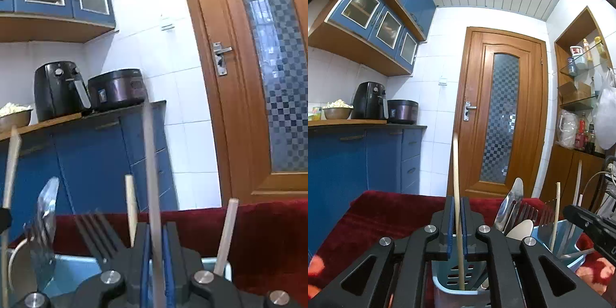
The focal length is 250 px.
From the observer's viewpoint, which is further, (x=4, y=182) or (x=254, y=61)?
(x=254, y=61)

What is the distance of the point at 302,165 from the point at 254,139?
11.71 inches

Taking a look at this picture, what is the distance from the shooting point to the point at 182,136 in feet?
4.674

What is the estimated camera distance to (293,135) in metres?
1.111

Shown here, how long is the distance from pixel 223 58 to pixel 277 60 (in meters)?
0.285

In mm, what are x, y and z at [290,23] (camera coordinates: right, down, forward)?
(671, -656, 955)

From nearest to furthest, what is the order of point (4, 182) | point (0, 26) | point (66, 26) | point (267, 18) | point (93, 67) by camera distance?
point (4, 182) → point (0, 26) → point (267, 18) → point (66, 26) → point (93, 67)

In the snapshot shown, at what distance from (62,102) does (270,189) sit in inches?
45.12

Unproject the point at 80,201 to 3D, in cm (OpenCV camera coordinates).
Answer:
(-27.4, 17.4, 87.9)

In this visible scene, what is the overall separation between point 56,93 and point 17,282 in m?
1.020

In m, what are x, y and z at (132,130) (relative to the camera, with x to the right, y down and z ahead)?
(-0.105, -0.113, 1.176)

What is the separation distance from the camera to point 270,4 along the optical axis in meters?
0.972

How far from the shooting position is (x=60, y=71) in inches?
40.33

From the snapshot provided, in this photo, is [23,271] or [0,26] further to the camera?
[0,26]

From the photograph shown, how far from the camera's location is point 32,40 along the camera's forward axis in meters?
1.195

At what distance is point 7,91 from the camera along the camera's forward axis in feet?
3.605

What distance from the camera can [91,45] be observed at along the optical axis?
1.546 metres

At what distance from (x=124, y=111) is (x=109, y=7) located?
785mm

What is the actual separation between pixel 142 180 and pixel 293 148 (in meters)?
0.800

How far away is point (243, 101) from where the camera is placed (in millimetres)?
1193

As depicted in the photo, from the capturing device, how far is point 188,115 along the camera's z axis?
4.508ft

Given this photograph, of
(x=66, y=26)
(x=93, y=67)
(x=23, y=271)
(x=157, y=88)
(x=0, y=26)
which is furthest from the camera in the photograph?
(x=93, y=67)

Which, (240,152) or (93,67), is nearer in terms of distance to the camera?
(240,152)
